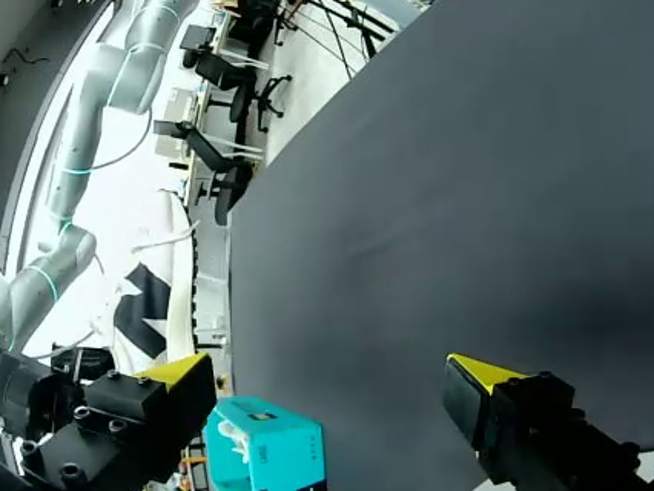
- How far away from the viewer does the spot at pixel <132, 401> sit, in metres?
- approximately 0.061 metres
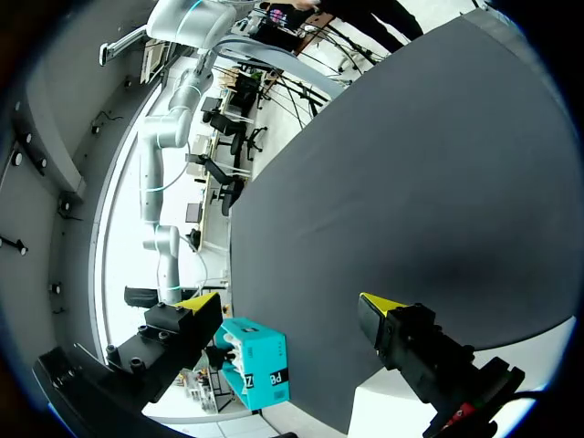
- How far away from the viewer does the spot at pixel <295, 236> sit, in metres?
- approximately 0.593 metres
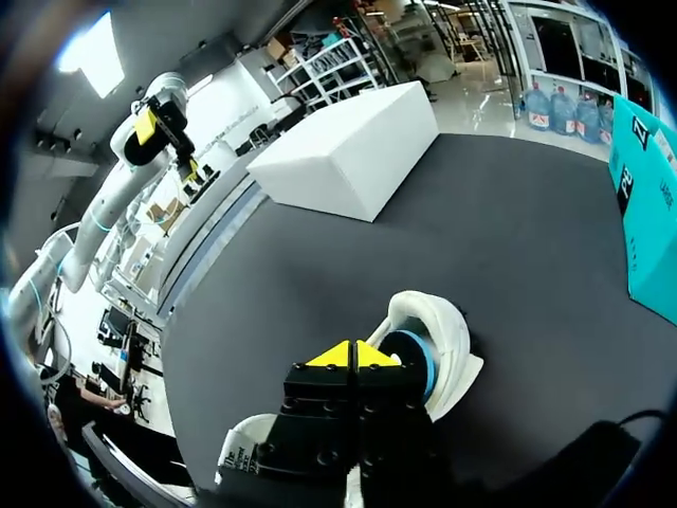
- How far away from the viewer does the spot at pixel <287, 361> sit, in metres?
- approximately 0.282 metres
